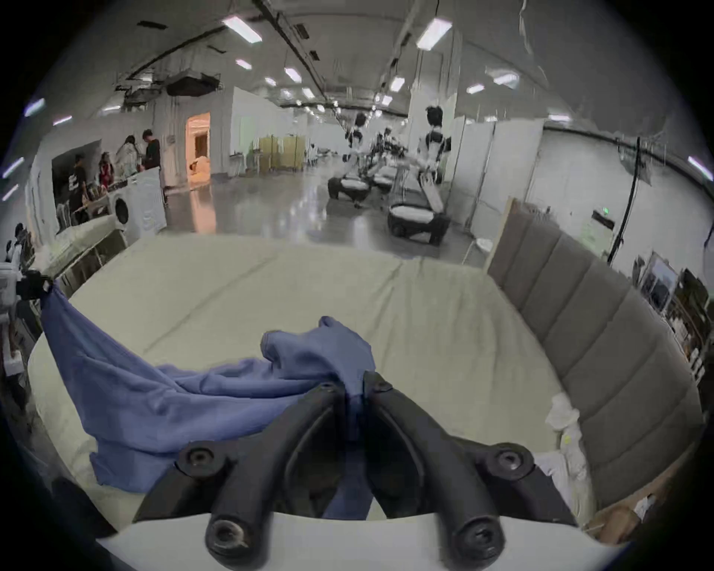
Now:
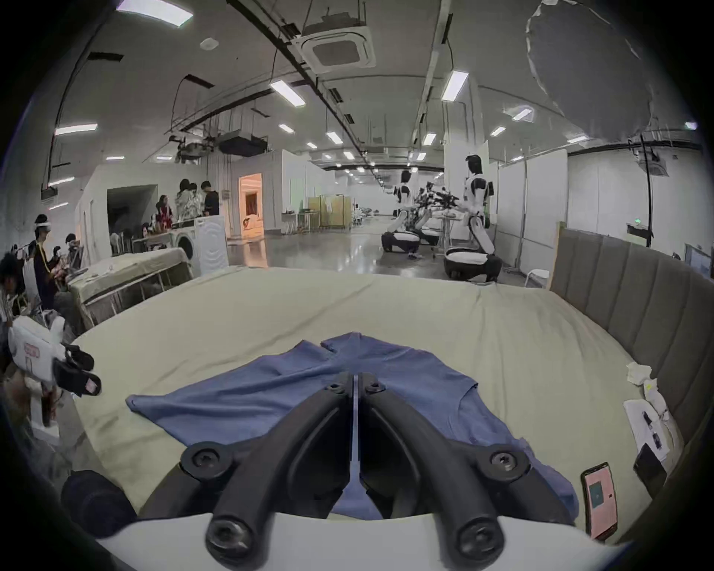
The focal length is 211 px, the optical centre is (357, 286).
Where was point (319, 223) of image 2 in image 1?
[269, 164]
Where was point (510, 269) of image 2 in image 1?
[460, 229]
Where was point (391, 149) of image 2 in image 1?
[356, 90]
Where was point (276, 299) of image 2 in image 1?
[173, 282]
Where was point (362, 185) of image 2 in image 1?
[322, 124]
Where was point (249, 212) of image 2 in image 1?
[198, 154]
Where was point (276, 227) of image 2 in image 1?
[223, 171]
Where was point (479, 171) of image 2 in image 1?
[438, 124]
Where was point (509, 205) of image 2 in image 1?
[470, 163]
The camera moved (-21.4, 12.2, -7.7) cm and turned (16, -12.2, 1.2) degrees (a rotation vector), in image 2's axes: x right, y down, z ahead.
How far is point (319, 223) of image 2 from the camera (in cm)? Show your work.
In image 1: (269, 164)
Lens distortion: too large to triangulate
Estimated depth ≈ 770.7 cm
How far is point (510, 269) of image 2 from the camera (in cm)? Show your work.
In image 1: (460, 229)
Lens distortion: too large to triangulate
Estimated depth ≈ 270.2 cm
